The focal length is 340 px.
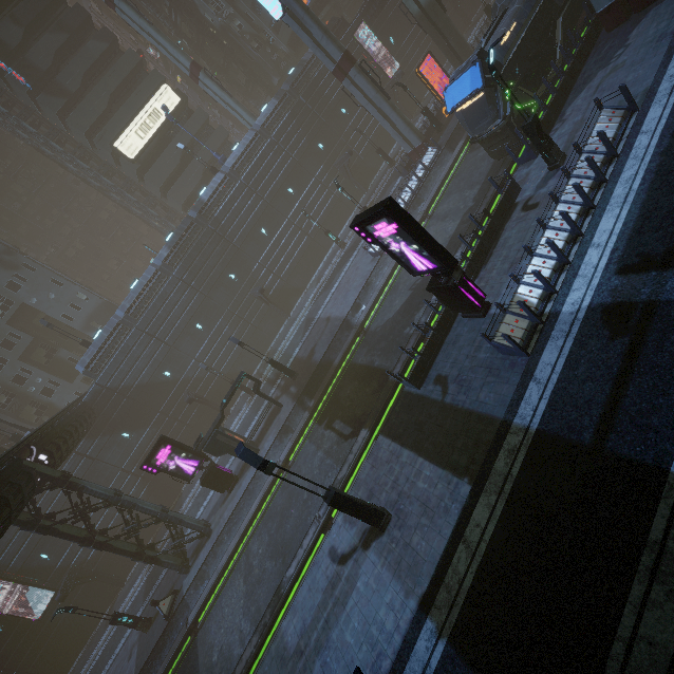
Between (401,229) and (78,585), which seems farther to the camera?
(78,585)

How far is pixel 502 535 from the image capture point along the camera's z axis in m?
8.50

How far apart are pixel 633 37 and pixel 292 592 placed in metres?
29.2

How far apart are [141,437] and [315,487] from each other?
23.1 m

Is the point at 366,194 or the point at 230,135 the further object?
the point at 230,135

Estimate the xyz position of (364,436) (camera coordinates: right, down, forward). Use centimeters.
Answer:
(132, 463, 1569)

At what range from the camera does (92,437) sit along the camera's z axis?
3062cm

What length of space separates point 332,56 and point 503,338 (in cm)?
2711

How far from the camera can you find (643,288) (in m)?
9.02

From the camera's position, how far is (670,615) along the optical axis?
18.9 feet

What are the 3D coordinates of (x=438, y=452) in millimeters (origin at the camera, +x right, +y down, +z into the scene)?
(3454, 3907, 11410)

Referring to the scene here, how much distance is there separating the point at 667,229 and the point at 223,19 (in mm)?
56064

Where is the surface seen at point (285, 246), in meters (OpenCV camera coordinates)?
(-5.62, -9.98, 37.35)

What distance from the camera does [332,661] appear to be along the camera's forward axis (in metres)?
10.3

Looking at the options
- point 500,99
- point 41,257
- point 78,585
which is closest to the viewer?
point 500,99

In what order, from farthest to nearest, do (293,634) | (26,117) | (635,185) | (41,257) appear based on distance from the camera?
(41,257)
(26,117)
(293,634)
(635,185)

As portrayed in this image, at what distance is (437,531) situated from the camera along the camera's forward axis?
989 cm

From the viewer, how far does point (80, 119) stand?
127 ft

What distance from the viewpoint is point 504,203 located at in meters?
15.5

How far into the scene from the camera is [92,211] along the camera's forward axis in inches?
2437

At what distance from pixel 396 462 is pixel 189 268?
29073 millimetres

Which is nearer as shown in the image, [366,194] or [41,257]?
[366,194]

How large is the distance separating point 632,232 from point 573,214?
217 cm
